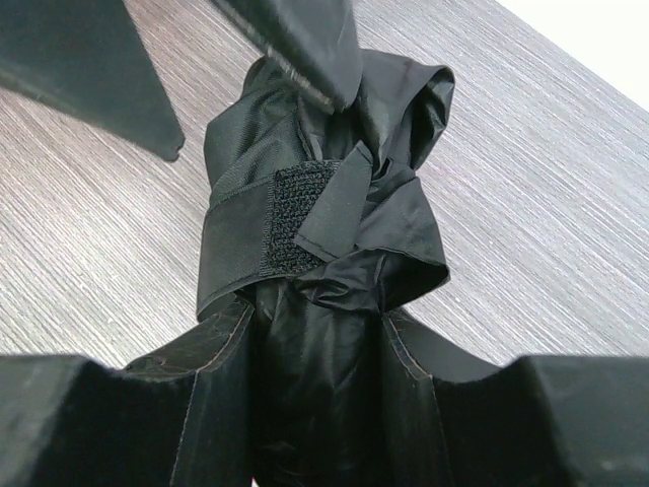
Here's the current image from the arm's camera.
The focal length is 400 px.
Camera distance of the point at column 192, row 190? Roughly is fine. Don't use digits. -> three hundred twenty-six millimetres
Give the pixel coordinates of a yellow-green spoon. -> not in frame
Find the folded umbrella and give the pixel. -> column 325, row 255
